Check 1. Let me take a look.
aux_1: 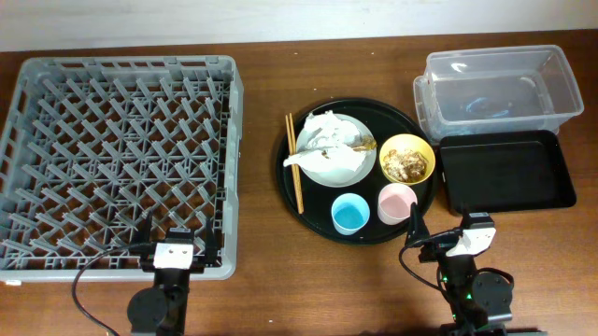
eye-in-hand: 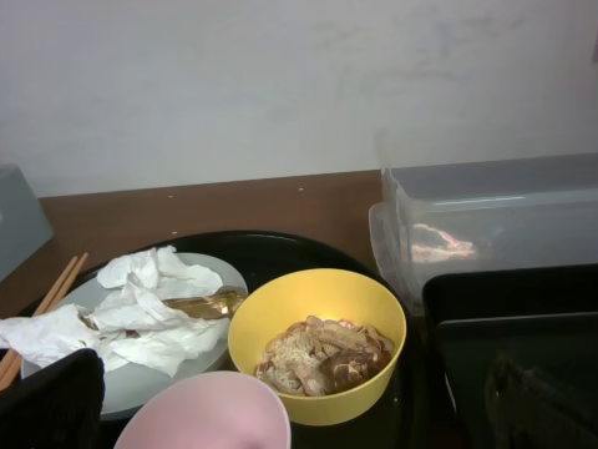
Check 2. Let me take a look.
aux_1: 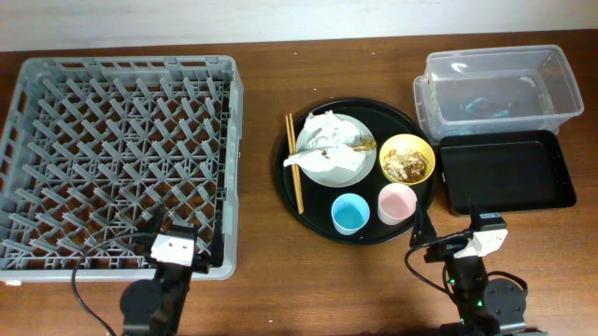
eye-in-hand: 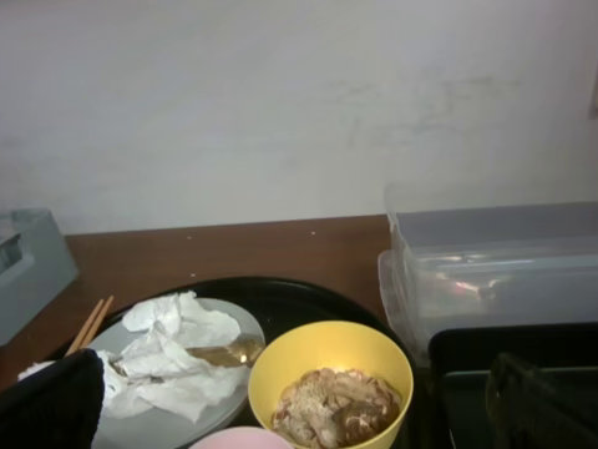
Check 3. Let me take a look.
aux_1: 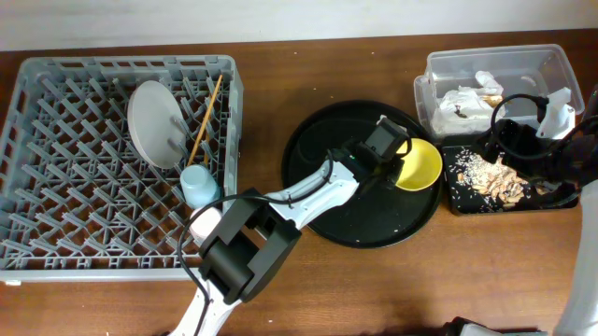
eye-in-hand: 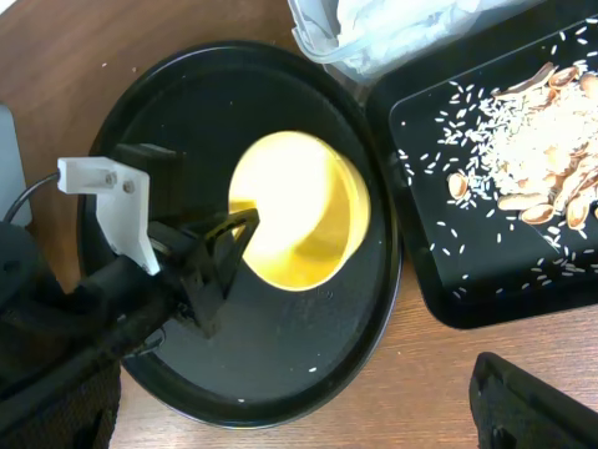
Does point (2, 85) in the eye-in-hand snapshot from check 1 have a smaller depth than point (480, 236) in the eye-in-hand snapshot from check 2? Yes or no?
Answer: no
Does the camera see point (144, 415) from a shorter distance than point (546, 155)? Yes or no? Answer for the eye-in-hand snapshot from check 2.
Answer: yes
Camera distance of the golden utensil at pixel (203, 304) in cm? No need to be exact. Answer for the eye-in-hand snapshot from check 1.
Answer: 32 cm
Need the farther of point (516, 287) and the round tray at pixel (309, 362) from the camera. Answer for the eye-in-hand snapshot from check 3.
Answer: the round tray at pixel (309, 362)
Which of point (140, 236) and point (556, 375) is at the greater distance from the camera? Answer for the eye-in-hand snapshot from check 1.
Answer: point (140, 236)
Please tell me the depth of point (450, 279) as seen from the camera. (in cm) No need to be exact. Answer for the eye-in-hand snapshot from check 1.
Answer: 31 cm
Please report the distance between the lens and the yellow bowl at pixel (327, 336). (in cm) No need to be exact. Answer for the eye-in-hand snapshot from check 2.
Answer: 35 cm
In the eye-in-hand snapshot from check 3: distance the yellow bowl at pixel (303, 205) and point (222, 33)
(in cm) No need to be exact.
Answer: 20 cm
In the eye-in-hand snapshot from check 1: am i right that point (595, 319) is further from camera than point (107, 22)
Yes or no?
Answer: no
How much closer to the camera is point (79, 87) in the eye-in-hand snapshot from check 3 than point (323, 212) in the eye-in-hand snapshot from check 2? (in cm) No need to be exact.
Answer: 17 cm
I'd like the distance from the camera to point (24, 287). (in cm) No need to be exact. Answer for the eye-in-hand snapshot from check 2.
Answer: 48 cm
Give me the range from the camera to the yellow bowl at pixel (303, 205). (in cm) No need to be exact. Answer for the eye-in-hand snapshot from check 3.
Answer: 33 cm
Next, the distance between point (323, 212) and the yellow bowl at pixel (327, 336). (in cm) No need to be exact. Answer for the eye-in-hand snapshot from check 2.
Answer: 33 cm
